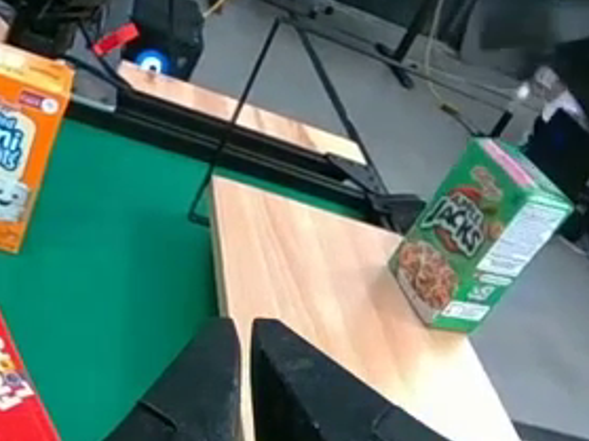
how long the green cereal box seen at <495, 214> is?
(A) 125 mm (B) 89 mm
A
Quick check: width of the green cereal box seen at <495, 214>?
(A) 126 mm (B) 204 mm (C) 77 mm (D) 330 mm
C
